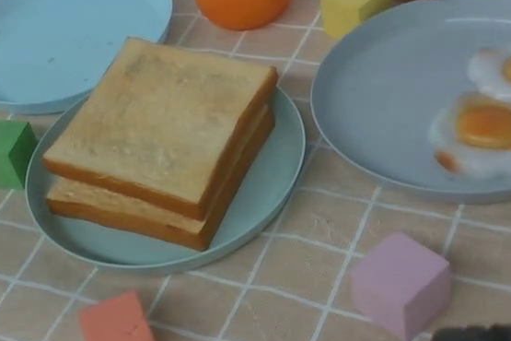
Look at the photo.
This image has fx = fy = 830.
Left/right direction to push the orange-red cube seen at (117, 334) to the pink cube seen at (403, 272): right.
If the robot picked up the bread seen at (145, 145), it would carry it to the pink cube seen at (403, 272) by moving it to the right in the frame.
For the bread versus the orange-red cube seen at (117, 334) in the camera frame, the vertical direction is up.
